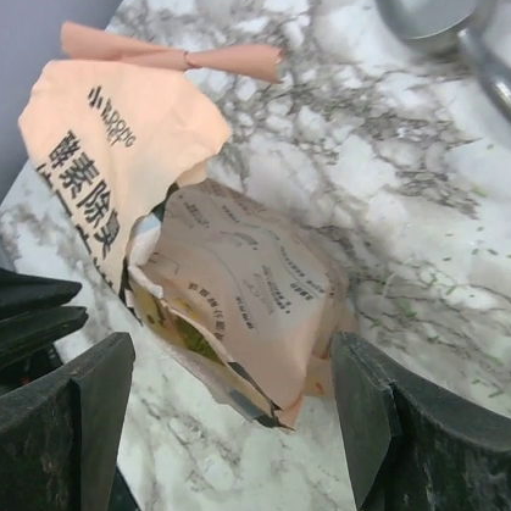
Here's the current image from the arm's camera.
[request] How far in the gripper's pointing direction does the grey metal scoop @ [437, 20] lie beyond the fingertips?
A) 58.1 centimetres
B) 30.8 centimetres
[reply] B)
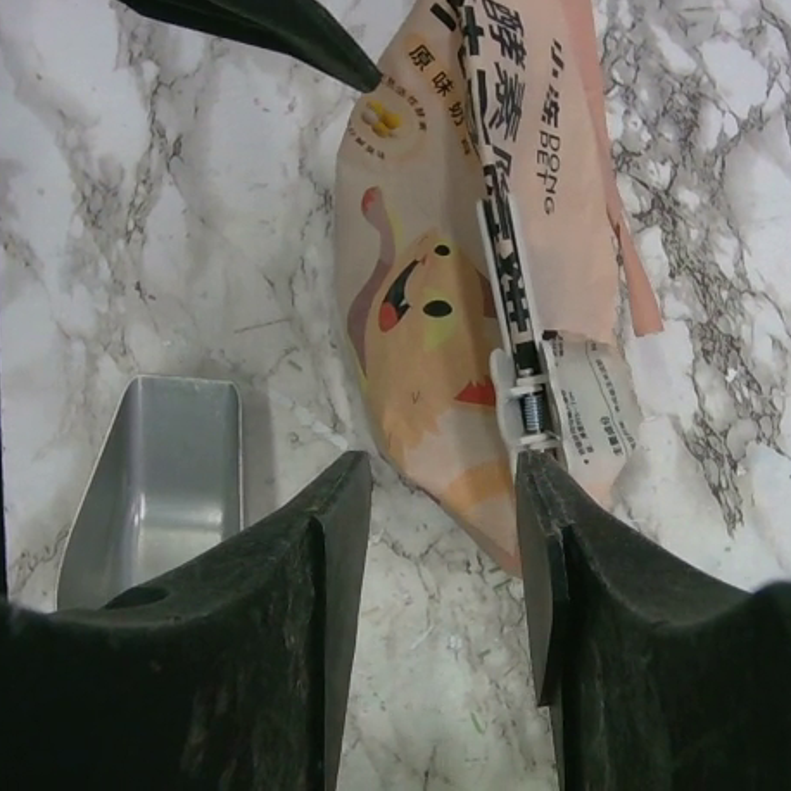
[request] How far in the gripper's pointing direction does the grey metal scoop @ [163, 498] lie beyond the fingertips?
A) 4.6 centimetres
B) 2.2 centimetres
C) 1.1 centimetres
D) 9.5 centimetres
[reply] D)
